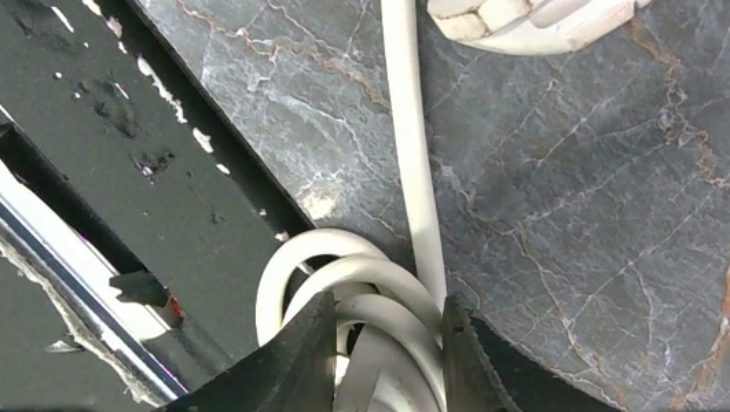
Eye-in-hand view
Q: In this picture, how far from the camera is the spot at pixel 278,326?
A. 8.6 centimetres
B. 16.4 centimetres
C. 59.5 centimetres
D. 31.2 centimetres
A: B
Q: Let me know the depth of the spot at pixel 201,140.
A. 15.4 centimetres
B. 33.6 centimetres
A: A
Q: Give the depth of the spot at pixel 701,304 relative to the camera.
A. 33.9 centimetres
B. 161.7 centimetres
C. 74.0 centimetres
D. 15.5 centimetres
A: D
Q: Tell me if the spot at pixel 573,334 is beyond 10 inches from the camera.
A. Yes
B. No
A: B
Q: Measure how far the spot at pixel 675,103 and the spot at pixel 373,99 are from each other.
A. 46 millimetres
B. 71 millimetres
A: B
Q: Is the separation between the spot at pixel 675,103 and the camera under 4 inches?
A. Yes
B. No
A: B
